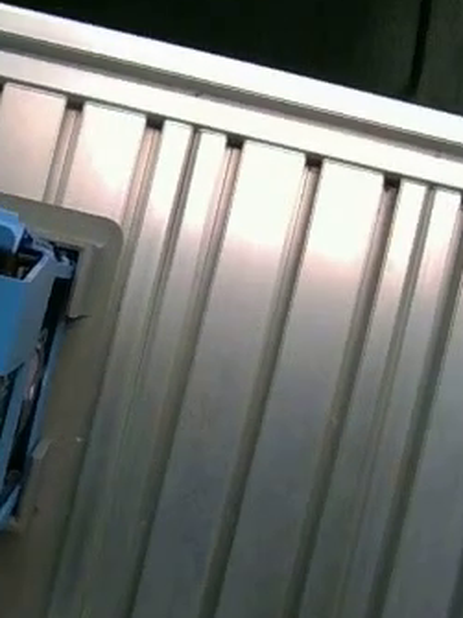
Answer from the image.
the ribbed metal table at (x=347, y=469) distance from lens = 36.2 cm
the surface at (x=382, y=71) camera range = 118.9 cm
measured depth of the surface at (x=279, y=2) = 117.2 cm
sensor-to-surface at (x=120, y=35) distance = 34.4 cm
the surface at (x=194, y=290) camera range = 35.3 cm
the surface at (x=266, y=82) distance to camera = 35.3 cm
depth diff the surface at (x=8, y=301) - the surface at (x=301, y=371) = -17.0 cm
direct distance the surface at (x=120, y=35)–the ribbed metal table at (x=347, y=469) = 23.6 cm
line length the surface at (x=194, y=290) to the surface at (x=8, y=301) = 16.9 cm
